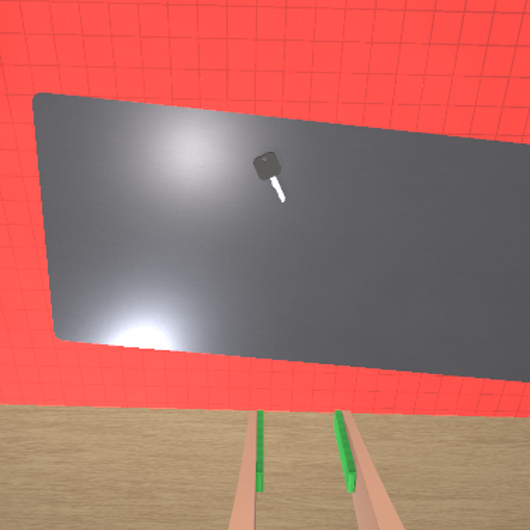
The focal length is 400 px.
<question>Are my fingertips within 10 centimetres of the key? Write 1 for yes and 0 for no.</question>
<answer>0</answer>
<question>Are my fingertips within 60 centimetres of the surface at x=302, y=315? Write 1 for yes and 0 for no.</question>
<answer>1</answer>
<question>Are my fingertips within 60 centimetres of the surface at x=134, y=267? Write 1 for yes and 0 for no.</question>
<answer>1</answer>
